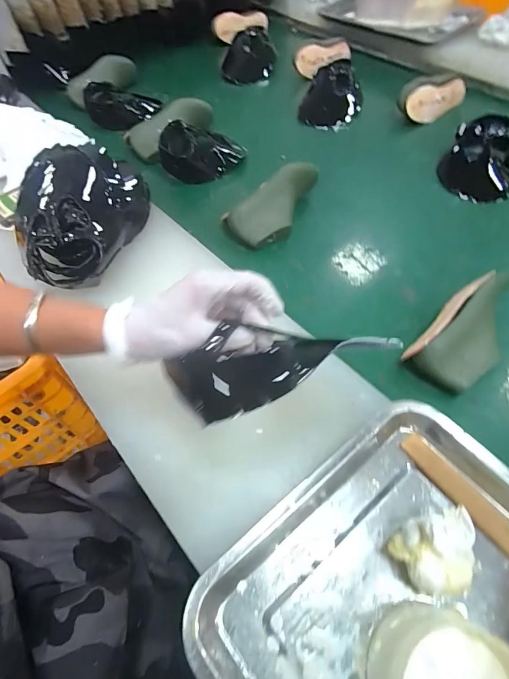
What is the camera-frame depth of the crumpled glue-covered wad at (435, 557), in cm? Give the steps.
Edge pixels: (430, 508), (430, 596)
Actual span across the line of sight ≈ 6.8 cm
Span in the image = 596 - 508 = 88 px
Focal length ≈ 340 px
Distance = focal length × actual span / span in the image = 340 × 6.8 / 88 = 26.3 cm
